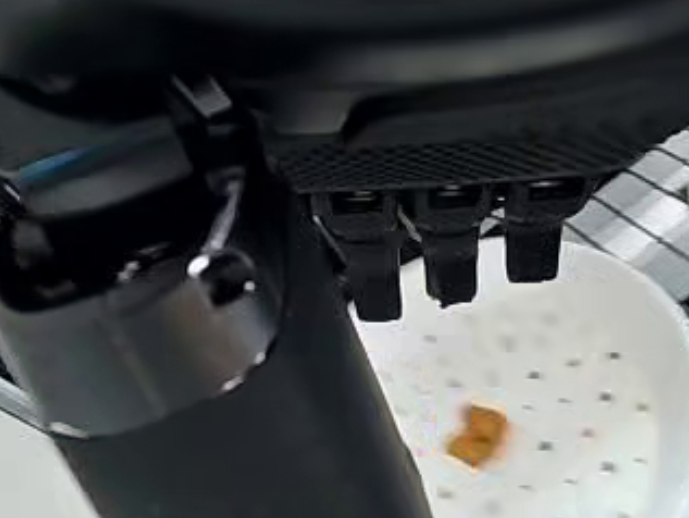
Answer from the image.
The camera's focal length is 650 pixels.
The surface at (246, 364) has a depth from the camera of 0.063 meters.
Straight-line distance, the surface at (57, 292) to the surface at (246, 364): 0.019 meters.
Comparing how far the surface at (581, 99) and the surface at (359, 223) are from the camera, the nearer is the surface at (581, 99).
